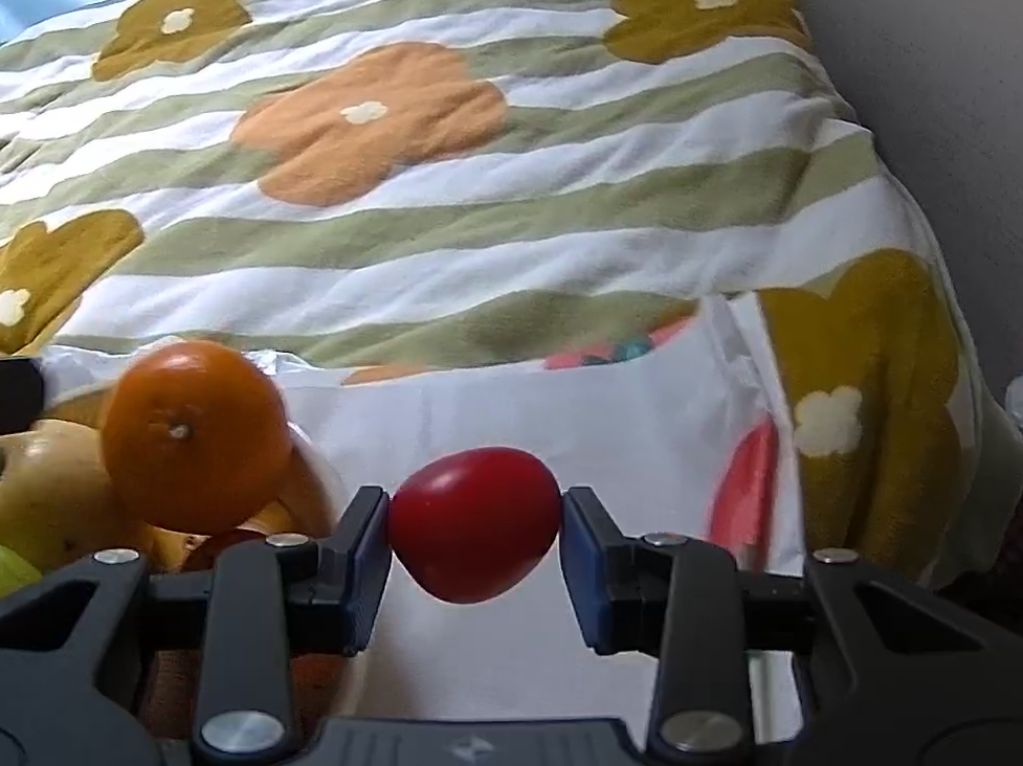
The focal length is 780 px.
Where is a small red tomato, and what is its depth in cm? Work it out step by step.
Pixel: (472, 520)
Edges: (408, 571), (546, 468)
Apparent span = √((546 - 408)² + (571 - 468)²) = 172 px
Real span ≈ 3.1 cm
Depth = focal length × real span / apparent span = 780 × 3.1 / 172 = 14.1 cm
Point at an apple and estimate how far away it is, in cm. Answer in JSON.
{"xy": [37, 492], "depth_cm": 21.5}
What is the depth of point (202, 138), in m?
0.81
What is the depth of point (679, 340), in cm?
28.1
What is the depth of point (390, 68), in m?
0.84
